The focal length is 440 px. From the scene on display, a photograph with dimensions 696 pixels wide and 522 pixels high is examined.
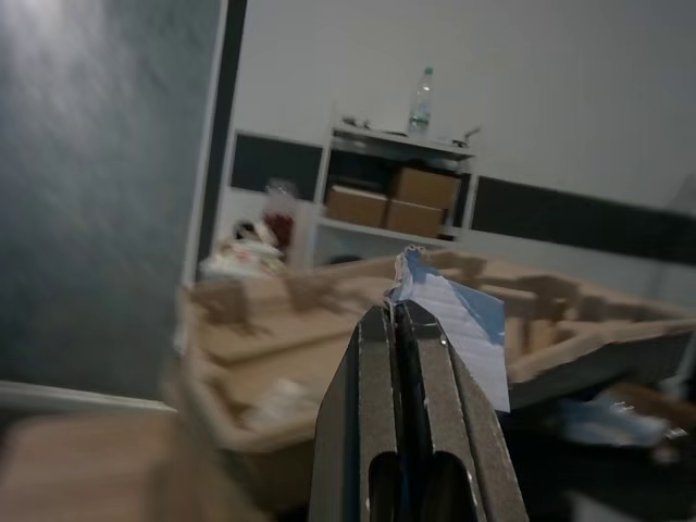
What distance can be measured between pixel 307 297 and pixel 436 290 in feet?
0.893

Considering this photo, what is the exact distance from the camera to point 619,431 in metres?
0.362

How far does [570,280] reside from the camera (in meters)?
0.381

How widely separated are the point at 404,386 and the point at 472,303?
6.4 cm

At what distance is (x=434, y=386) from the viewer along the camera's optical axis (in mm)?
73

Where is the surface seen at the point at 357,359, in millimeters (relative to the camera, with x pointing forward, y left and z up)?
(80, 0, -18)

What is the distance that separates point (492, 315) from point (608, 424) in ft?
1.014

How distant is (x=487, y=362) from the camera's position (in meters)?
0.124

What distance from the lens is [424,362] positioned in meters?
0.077

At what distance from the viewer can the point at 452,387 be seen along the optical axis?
0.074m

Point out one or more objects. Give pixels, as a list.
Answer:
- clear plastic bottle (419, 103)

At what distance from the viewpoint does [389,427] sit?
0.067m

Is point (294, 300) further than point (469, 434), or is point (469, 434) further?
point (294, 300)

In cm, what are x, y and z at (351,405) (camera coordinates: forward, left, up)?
(7.1, 0.1, -2.4)

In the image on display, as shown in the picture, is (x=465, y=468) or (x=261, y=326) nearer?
(x=465, y=468)

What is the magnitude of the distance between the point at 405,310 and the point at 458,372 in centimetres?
2.3

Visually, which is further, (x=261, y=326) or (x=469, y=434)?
(x=261, y=326)

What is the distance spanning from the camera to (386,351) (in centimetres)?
8.1
